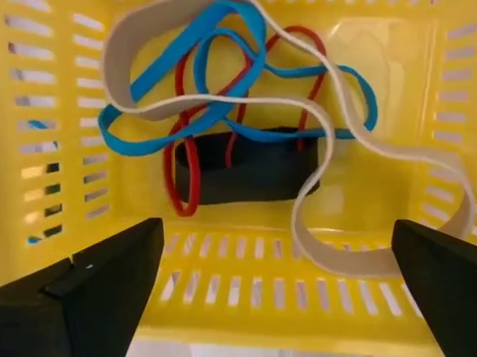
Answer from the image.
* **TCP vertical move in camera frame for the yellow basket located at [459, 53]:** Up.
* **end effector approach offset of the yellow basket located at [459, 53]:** 44 mm.
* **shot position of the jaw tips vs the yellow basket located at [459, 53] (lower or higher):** Lower.
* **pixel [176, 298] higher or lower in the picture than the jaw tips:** Lower.
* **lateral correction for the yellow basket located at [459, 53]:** 74 mm to the right.
